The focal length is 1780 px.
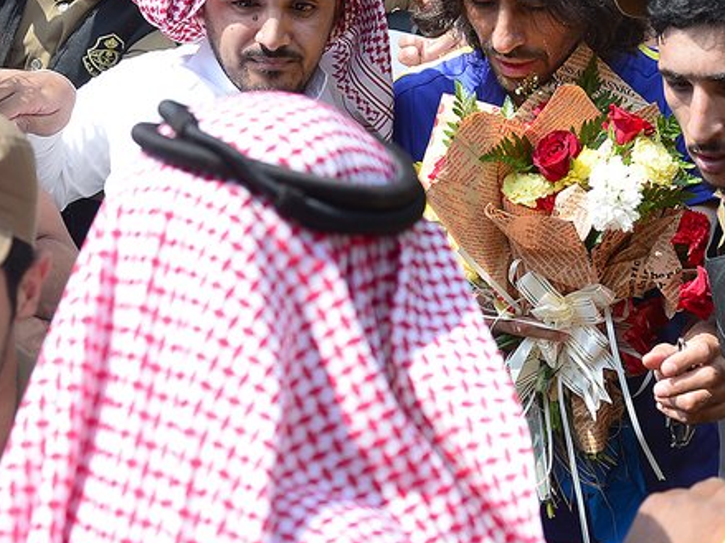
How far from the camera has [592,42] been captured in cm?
364

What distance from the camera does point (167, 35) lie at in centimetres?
438

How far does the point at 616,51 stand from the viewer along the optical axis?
12.1 feet

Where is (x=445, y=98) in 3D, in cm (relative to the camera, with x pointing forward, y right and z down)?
(358, 17, -35)

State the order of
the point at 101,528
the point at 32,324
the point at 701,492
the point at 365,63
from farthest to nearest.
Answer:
1. the point at 365,63
2. the point at 32,324
3. the point at 701,492
4. the point at 101,528

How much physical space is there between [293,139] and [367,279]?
0.17 m

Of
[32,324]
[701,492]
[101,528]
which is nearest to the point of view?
[101,528]

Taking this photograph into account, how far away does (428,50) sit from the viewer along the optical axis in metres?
4.69

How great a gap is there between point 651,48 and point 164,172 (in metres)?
1.93

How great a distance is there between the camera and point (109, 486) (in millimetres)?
1779

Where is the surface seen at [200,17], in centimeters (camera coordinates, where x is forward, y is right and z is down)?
(392, -35, -56)

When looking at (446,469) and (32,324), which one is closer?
(446,469)

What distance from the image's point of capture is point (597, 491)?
10.3 ft

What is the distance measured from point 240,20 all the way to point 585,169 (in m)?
1.24

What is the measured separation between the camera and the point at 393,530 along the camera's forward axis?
1.77 metres

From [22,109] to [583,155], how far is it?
4.80 ft

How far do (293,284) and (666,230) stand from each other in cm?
125

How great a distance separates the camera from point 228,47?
152 inches

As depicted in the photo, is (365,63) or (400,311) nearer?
(400,311)

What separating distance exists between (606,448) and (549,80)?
2.88 feet

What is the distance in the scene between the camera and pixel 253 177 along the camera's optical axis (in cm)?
181

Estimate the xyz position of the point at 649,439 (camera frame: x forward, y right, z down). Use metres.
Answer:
(3.16, 0.51, 0.30)
